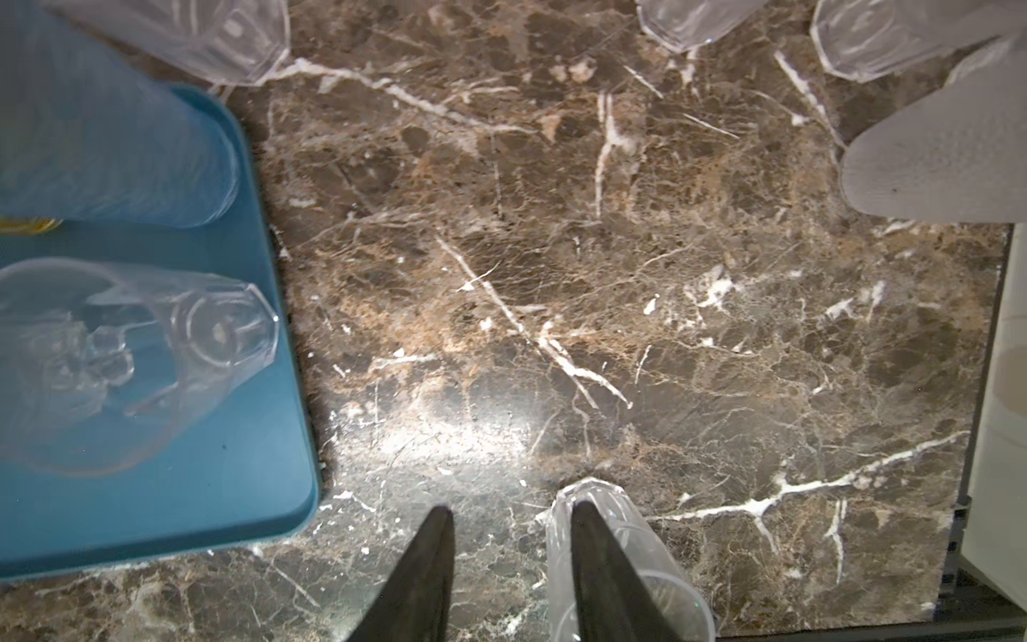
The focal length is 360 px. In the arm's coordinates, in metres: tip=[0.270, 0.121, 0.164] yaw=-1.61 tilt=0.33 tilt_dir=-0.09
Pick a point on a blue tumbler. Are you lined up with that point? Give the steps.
Blue tumbler: pixel (108, 150)
Spot straight below the gripper: (505, 363)
Error right in the picture ≈ -0.155 m
Error up in the picture ≈ 0.105 m
Picture right, in the arm's axes = (cos(yaw), sin(yaw)) = (cos(-1.61), sin(-1.61)) = (-0.039, -0.999)
Picture up, in the arm's axes = (-sin(yaw), cos(yaw)) = (0.999, -0.039)
Move = error right · picture right + error up · picture up = -0.155 · (-0.039, -0.999) + 0.105 · (0.999, -0.039) = (0.111, 0.151) m
Goal = tip + move = (0.270, 0.121) + (0.111, 0.151) = (0.381, 0.272) m
Distance to move = √(0.111² + 0.151²) = 0.187 m
Lined up (within 0.02 m)? 0.187 ≥ 0.02, so no
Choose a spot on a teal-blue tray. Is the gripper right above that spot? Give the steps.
Teal-blue tray: pixel (226, 489)
Spot straight below the gripper: (505, 363)
Error right in the picture ≈ -0.193 m
Error up in the picture ≈ -0.079 m
Picture right, in the arm's axes = (cos(yaw), sin(yaw)) = (cos(-1.61), sin(-1.61)) = (-0.039, -0.999)
Picture up, in the arm's axes = (-sin(yaw), cos(yaw)) = (0.999, -0.039)
Move = error right · picture right + error up · picture up = -0.193 · (-0.039, -0.999) + (-0.079) · (0.999, -0.039) = (-0.071, 0.196) m
Goal = tip + move = (0.270, 0.121) + (-0.071, 0.196) = (0.199, 0.317) m
Distance to move = √((-0.071)² + 0.196²) = 0.208 m
Lined up (within 0.02 m)? 0.208 ≥ 0.02, so no
